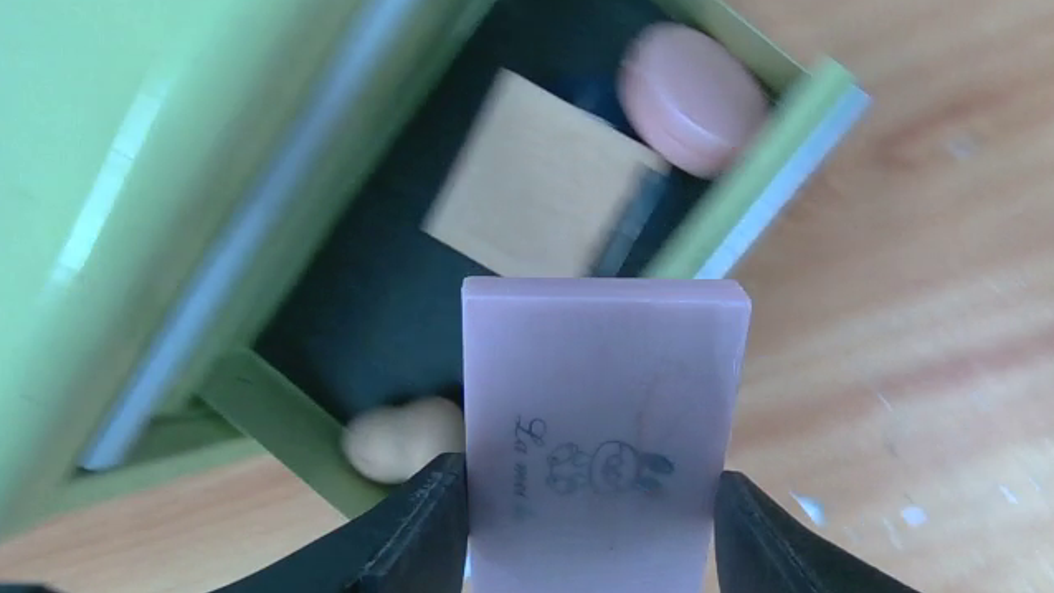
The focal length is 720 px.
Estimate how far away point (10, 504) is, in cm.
19.0
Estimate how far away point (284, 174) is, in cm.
19.8
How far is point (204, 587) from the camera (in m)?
0.376
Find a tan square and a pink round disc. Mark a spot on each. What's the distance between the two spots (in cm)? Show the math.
Tan square: at (536, 195), depth ≈ 26.2 cm
Pink round disc: at (691, 91), depth ≈ 24.7 cm
Difference in the image plane ≈ 6.4 cm
Depth difference = 26.2 − 24.7 = 1.5 cm
Distance = √(difference in the image plane² + depth difference²) = √(6.4² + 1.5²) = 6.6 cm
